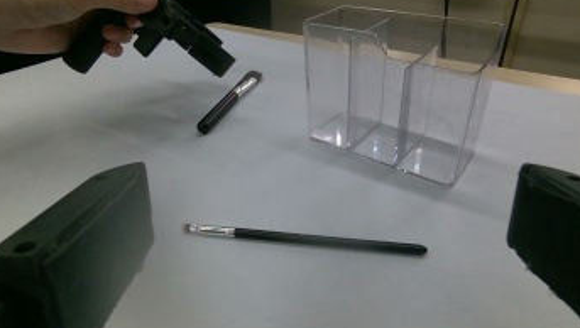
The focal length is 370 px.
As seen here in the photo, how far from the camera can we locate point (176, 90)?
1.402ft

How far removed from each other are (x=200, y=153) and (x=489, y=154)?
0.235m

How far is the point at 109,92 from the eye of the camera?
1.418 ft

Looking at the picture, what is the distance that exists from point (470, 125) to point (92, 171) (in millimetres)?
286

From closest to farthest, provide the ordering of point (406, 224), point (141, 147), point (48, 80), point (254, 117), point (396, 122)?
point (406, 224) → point (396, 122) → point (141, 147) → point (254, 117) → point (48, 80)

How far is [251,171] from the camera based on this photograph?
0.287m

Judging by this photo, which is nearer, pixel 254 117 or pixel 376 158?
pixel 376 158

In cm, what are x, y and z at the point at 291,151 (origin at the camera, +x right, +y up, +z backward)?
(0.2, 1.1, -30.6)

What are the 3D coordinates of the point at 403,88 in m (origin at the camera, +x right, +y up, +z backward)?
(0.074, 0.049, -0.237)

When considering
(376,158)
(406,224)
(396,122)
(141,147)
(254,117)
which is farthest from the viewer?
(254,117)

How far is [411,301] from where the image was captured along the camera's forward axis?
187 millimetres

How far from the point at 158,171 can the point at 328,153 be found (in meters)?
0.138

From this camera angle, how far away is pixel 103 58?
0.537 m

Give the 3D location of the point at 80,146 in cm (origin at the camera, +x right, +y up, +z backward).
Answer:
(-19.0, 1.6, -33.4)

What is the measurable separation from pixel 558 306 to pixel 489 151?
0.453 feet

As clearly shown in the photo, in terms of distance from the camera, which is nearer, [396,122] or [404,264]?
[404,264]

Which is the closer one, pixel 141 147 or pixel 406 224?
pixel 406 224

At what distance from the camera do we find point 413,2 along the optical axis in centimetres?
139.8

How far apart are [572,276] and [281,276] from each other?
14.9cm

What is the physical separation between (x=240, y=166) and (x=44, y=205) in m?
0.143

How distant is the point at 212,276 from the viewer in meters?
0.208

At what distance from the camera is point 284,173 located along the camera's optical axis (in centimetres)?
28.2

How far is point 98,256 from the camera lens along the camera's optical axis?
0.068m
